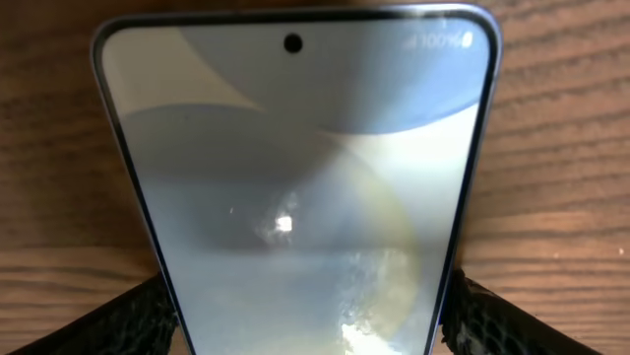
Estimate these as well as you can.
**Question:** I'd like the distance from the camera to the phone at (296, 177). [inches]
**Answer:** 2.9 inches

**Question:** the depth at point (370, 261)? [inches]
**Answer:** 3.3 inches

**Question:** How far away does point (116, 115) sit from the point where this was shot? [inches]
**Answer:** 2.7 inches

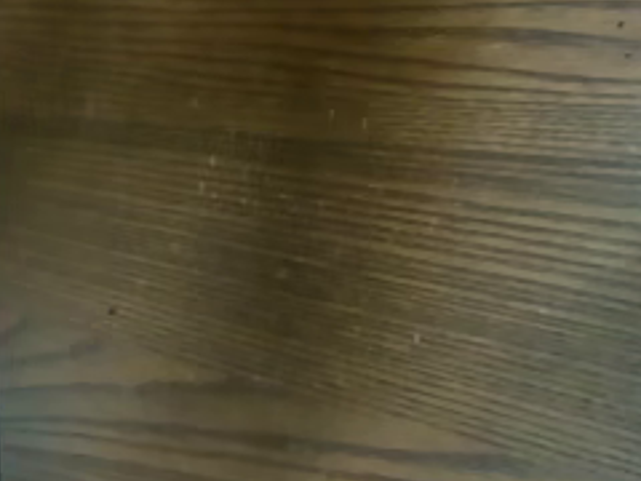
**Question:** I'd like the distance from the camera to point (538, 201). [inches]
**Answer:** 9.8 inches

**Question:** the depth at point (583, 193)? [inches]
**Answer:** 9.6 inches

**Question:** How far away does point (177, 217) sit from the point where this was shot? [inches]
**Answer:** 12.9 inches

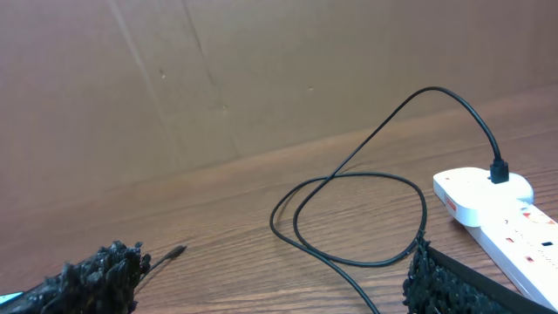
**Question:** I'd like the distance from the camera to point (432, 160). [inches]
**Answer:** 17.4 inches

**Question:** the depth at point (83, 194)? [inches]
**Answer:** 29.0 inches

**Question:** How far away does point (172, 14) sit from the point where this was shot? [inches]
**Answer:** 21.5 inches

